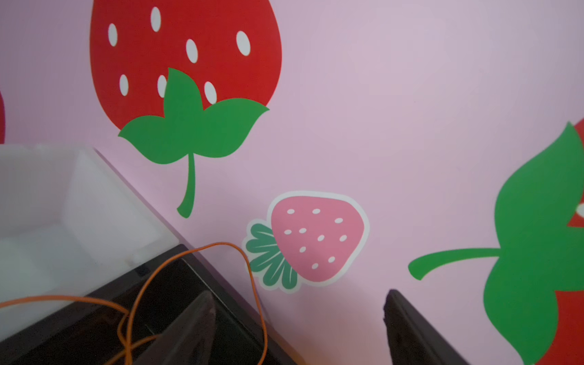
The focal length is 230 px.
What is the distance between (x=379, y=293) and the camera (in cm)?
16.2

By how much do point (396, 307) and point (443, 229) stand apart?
3.21 inches

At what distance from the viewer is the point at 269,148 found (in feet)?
0.540

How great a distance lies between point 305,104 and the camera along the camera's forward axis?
5.94 inches

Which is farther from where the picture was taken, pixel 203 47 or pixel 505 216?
pixel 203 47

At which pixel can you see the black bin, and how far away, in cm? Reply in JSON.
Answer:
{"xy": [65, 332], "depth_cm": 11.5}

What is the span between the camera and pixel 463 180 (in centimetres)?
13.2

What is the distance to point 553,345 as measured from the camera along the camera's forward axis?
135 millimetres

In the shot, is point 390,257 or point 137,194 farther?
point 137,194

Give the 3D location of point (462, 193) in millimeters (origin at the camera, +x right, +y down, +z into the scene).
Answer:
(102, 6, 134)

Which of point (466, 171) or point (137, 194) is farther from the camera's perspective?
point (137, 194)

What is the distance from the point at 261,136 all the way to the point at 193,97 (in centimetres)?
6.1

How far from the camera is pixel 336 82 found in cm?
14.2

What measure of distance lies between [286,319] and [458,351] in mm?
121

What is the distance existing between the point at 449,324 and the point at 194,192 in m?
0.204

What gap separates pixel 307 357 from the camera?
0.190 meters

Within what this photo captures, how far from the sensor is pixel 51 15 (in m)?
0.198

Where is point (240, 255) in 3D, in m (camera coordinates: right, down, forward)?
(-0.041, 0.055, 0.189)
